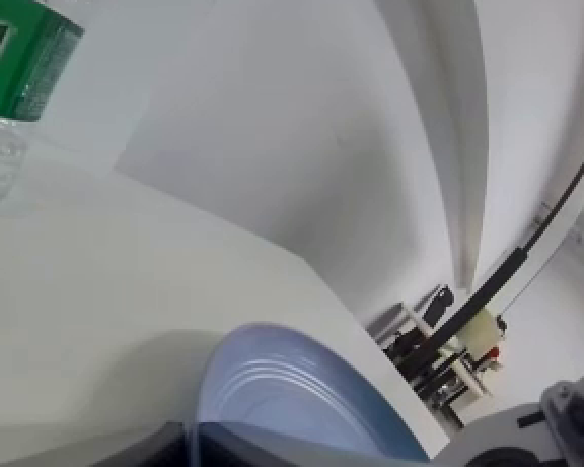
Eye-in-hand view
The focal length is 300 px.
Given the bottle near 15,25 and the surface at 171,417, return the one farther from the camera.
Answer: The surface at 171,417.
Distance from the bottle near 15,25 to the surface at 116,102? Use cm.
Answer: About 22.3 centimetres.
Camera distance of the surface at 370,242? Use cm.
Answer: About 145.0 centimetres.
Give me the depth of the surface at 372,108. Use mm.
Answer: About 901 millimetres.
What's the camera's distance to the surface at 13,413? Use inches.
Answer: About 2.5 inches.
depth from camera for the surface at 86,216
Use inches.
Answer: About 7.9 inches.
